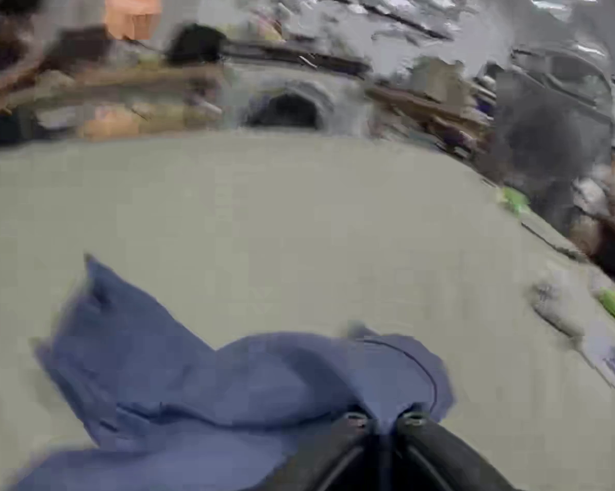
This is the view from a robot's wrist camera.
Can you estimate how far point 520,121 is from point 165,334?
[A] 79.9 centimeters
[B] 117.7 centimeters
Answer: [B]
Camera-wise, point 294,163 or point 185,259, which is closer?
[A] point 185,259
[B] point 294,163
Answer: [A]
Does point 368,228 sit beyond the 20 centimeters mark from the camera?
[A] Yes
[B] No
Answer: [A]
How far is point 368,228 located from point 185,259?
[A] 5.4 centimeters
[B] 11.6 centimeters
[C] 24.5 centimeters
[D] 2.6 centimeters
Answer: [C]
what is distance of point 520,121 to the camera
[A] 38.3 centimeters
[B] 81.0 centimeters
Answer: [B]
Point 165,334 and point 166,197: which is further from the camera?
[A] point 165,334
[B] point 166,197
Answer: [B]
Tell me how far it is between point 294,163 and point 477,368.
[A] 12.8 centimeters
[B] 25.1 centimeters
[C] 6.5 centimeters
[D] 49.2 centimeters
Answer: [D]
